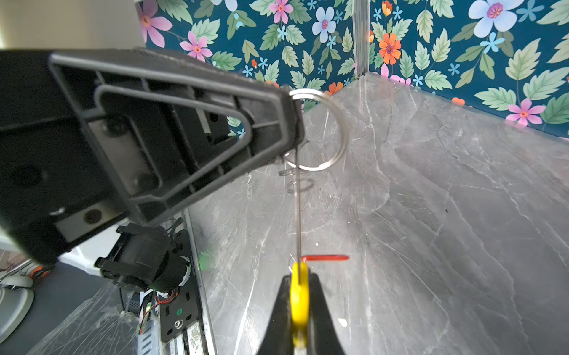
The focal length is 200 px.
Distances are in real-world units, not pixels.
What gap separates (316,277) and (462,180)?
17.06 inches

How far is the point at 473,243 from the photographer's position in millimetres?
318

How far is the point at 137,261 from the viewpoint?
0.299m

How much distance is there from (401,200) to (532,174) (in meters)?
0.227

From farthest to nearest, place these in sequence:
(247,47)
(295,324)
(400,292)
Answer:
1. (247,47)
2. (400,292)
3. (295,324)

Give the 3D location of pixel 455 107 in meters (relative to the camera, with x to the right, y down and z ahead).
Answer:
(0.397, -0.151, 0.508)

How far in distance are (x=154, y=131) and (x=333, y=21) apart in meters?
0.722

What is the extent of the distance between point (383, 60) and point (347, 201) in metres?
0.520

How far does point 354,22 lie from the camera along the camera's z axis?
2.172ft

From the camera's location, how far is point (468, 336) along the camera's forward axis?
25.6 cm

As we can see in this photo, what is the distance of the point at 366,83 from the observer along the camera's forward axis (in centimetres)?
68.1

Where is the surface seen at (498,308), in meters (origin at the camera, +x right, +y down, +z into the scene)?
(0.265, 0.172, 0.265)

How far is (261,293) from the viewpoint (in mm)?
352

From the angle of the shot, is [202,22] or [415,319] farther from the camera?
[202,22]

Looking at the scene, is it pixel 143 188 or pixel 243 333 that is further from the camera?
pixel 243 333

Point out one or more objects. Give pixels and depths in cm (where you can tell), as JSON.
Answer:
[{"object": "red tag", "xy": [326, 257], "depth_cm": 35.1}, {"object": "silver split ring", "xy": [339, 135]}]

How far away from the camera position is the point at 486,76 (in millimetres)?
460

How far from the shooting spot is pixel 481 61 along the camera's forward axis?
17.91 inches
